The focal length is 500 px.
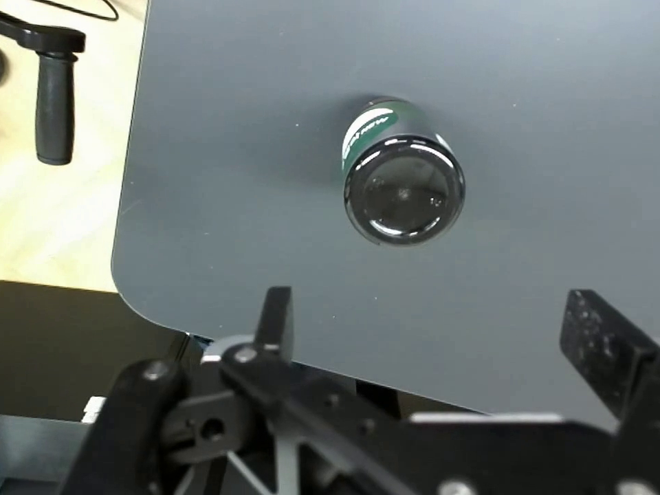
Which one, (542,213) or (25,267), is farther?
(25,267)

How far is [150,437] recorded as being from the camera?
8.9cm

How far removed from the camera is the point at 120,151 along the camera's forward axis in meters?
1.15

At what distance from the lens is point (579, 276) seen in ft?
1.39

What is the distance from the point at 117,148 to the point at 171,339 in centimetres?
45.9

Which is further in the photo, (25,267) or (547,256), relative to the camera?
(25,267)

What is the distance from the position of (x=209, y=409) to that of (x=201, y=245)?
314 mm

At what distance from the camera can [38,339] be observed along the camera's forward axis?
116.1 cm

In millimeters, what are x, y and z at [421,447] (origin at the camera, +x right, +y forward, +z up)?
(14, 77, -31)

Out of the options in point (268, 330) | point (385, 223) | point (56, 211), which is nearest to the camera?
point (268, 330)

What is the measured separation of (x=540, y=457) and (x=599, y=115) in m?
0.34

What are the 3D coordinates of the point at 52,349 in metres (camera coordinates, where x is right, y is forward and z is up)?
(-0.621, 1.140, -0.229)

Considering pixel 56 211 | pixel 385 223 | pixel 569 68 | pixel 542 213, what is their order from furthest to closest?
pixel 56 211 → pixel 542 213 → pixel 569 68 → pixel 385 223

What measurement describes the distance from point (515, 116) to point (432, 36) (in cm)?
8.4

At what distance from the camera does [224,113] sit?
363 millimetres

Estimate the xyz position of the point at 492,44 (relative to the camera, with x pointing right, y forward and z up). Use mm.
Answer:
(109, 338, 137)

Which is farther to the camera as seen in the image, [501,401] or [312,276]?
[501,401]

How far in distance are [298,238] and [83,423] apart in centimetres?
80.7

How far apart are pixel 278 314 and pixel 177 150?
0.28 metres

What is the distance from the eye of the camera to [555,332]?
453 mm

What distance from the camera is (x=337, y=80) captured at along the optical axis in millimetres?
351

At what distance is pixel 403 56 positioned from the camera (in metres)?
0.34

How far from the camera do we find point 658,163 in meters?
0.38
